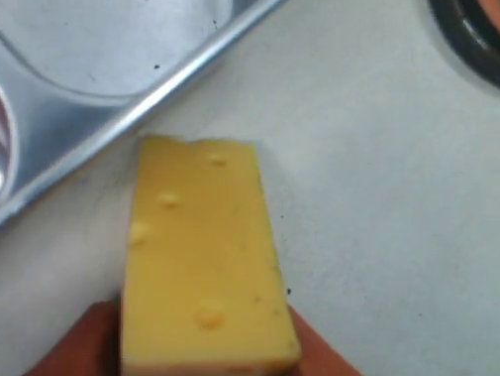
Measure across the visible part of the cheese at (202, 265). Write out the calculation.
True size: about 3.2 cm
Opposite edges: (127, 265), (277, 265)
Size in pixels = 277 - 127 = 150 px
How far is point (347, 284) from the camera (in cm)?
13.9
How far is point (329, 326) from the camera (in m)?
0.136
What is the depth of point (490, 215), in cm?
14.9
